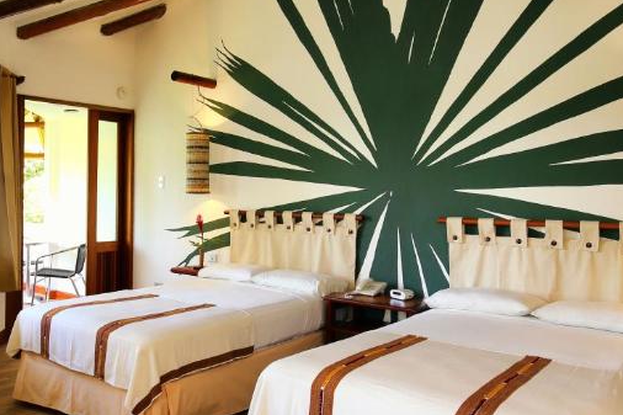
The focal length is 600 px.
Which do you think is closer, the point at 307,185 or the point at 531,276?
the point at 531,276

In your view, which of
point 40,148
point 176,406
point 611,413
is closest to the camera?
point 611,413

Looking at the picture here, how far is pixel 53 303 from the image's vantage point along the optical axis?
138 inches

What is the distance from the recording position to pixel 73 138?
6.55 meters

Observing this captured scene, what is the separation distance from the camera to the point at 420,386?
2295mm

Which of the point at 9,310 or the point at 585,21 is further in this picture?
the point at 9,310

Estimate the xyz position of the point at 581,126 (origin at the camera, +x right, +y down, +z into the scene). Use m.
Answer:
(1.58, -0.49, 3.78)

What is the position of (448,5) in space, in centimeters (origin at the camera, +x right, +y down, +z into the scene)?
(91, -138, 418)

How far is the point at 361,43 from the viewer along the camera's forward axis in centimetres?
454

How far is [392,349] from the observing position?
9.12ft

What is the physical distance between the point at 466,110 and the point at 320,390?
96.2 inches

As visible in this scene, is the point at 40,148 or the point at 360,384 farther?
the point at 40,148

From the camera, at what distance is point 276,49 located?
4.97 meters

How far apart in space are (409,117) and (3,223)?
319cm

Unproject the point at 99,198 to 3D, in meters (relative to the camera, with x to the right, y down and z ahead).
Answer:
(-2.20, -0.09, 5.90)

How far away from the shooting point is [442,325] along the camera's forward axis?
332 cm

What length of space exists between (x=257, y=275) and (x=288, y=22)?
209cm

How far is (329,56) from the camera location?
4.69 metres

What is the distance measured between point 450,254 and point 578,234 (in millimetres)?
772

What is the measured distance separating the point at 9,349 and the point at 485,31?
3612mm

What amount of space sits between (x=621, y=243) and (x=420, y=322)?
1242 mm

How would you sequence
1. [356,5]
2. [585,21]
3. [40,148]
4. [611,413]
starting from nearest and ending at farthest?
[611,413] < [585,21] < [356,5] < [40,148]

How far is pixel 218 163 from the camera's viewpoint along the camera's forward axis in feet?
17.6
